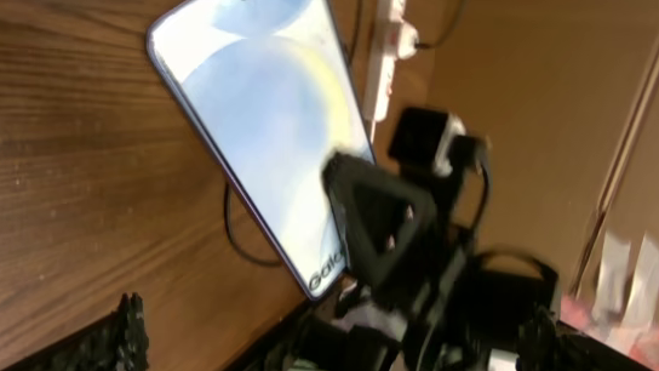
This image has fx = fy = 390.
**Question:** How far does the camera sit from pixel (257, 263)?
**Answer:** Close to 47.1 centimetres.

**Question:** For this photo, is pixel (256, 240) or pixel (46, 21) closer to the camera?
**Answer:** Pixel (46, 21) is closer to the camera.

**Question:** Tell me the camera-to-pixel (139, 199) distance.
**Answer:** Depth: 30.1 centimetres.

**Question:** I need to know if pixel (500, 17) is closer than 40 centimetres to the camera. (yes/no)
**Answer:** no

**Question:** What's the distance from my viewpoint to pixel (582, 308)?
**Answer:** 92.1 centimetres, roughly.

